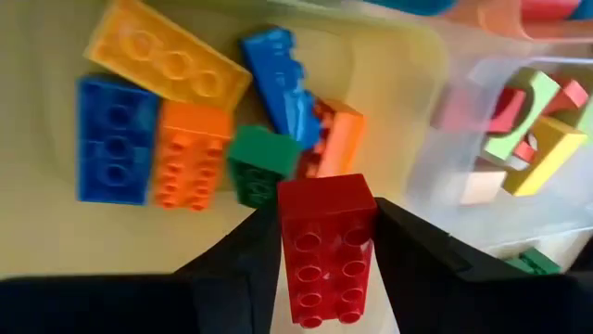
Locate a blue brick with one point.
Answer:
(114,139)

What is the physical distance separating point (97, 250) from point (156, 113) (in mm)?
88

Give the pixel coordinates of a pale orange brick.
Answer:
(335, 134)

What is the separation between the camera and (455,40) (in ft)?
0.591

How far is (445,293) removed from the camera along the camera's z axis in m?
0.063

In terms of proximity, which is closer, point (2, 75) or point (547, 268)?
point (2, 75)

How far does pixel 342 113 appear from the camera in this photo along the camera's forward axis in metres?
0.161

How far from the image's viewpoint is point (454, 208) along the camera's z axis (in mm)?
243

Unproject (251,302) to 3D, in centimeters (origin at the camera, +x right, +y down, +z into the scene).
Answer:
(-1.0, 2.8, 6.3)

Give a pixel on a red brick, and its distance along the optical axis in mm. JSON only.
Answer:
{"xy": [326, 245], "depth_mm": 102}

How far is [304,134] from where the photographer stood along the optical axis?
0.508 feet

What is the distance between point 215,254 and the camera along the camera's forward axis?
0.217 ft

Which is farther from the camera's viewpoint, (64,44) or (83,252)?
(83,252)

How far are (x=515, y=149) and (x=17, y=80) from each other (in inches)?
11.99

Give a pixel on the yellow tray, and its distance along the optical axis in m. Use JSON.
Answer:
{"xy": [37, 233], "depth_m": 0.151}

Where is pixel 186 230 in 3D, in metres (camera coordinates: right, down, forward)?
(-0.066, 0.037, 0.179)

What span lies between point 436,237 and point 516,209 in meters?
0.310

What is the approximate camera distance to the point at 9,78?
0.408ft

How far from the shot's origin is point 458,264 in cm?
6.2

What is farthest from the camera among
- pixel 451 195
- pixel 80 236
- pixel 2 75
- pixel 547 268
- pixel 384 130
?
pixel 547 268

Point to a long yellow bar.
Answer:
(171, 63)

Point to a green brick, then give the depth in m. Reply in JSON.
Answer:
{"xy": [261, 165], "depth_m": 0.133}

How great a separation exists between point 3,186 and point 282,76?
139mm
